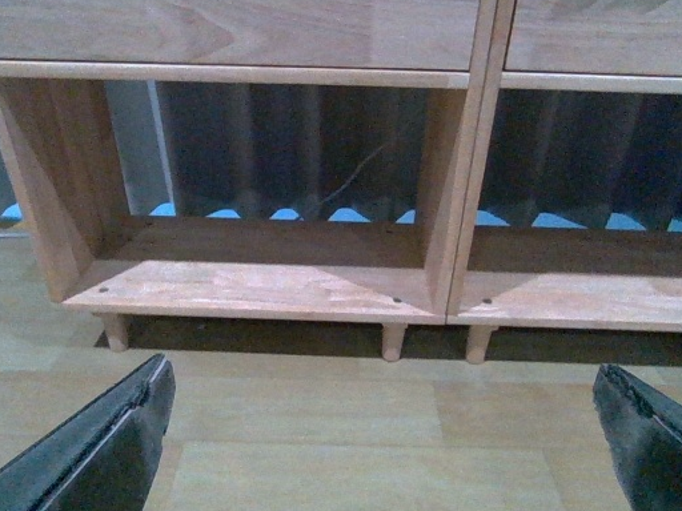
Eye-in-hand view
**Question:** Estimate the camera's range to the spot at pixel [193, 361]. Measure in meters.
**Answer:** 0.858

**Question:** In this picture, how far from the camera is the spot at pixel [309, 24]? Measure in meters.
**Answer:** 0.560

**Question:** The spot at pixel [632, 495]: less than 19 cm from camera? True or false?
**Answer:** True.

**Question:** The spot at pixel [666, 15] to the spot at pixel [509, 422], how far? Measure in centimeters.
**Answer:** 54.2

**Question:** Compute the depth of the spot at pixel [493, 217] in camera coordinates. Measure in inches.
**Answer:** 40.0

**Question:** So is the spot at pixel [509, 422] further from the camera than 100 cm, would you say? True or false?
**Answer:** False.

